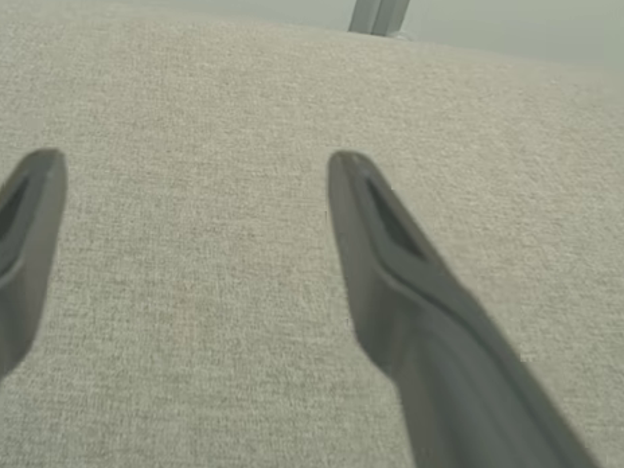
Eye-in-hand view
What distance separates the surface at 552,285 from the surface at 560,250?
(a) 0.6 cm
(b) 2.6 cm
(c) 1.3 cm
(b) 2.6 cm
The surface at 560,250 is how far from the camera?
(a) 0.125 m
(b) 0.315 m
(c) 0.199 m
(b) 0.315 m
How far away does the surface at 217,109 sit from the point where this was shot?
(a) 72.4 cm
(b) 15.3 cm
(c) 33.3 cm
(c) 33.3 cm
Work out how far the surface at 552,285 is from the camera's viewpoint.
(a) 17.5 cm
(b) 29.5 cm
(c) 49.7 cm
(b) 29.5 cm
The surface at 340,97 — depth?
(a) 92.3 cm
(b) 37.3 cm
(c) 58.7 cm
(b) 37.3 cm
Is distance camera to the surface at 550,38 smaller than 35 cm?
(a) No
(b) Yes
(a) No
